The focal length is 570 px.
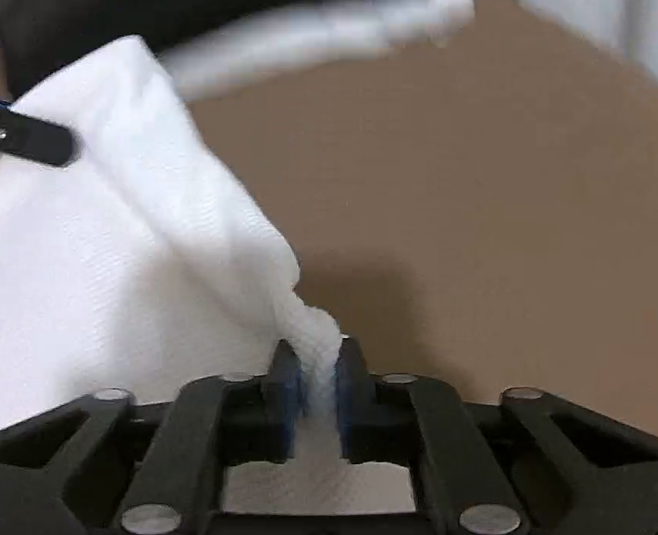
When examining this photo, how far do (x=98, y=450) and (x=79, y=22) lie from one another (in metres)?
0.313

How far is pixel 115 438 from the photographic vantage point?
0.262ft

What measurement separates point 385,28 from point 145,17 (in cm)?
20.1

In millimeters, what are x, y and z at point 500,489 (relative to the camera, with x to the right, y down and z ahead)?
(21, 28, 64)

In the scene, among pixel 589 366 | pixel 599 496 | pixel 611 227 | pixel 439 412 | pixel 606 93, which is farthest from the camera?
pixel 606 93

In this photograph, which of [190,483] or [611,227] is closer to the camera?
[190,483]

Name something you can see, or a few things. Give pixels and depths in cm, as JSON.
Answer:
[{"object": "brown bench", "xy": [520, 191], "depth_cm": 30.3}]

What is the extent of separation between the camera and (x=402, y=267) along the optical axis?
263 millimetres

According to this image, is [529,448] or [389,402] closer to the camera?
[529,448]

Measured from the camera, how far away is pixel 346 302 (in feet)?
0.815

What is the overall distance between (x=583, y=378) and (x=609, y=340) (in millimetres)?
27

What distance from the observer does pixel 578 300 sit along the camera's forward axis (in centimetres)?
25.1

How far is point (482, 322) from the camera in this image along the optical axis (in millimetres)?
242

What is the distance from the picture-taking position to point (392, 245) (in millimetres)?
272

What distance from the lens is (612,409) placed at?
0.698 feet

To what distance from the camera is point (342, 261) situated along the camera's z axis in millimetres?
265

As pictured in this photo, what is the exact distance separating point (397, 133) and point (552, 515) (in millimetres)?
293

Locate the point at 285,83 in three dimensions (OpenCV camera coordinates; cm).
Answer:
(-2.9, -12.5, 37.2)
